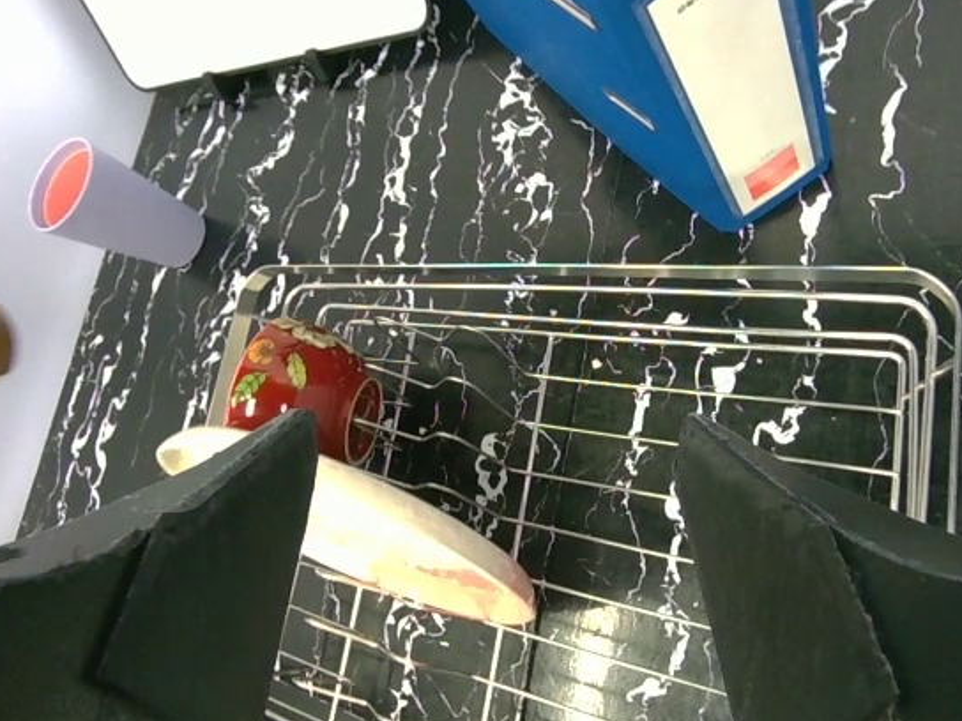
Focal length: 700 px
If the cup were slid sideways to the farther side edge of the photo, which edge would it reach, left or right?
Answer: right
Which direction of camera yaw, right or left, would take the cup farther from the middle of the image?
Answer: right
